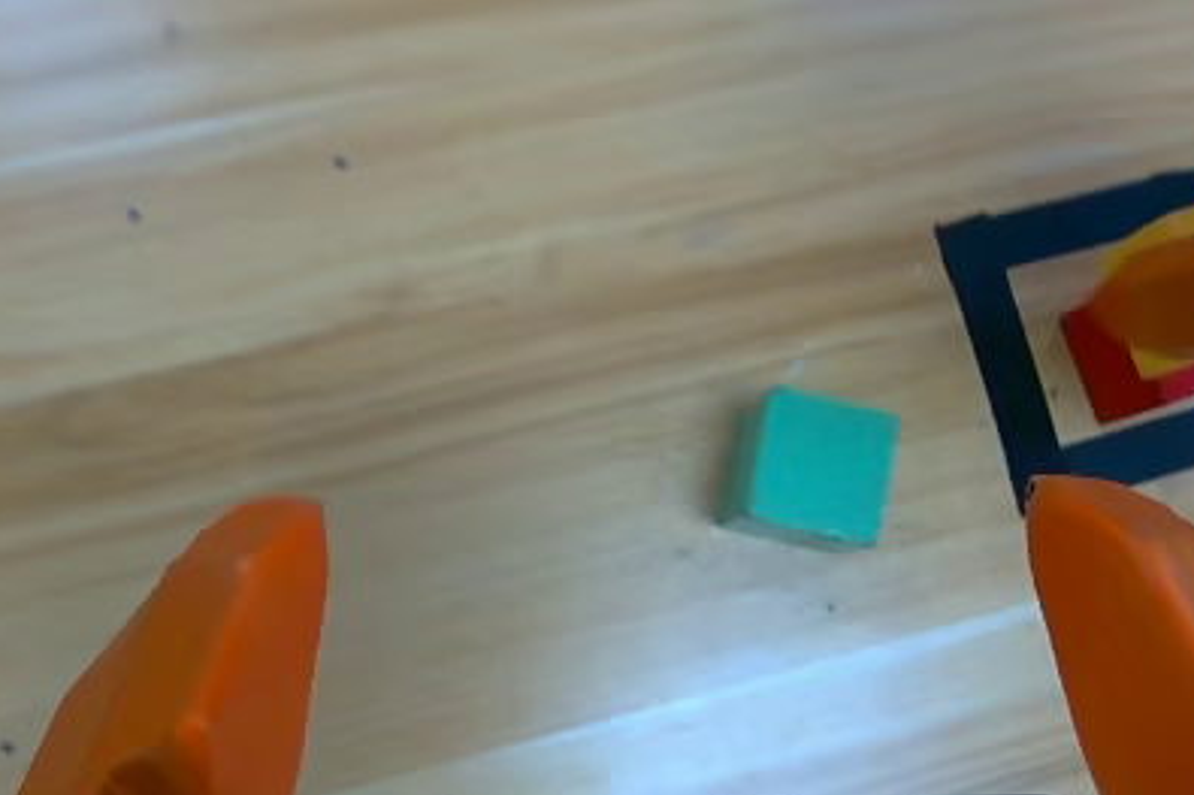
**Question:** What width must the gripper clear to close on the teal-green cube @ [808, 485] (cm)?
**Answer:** 4.5 centimeters

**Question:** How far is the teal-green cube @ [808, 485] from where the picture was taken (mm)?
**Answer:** 347 millimeters

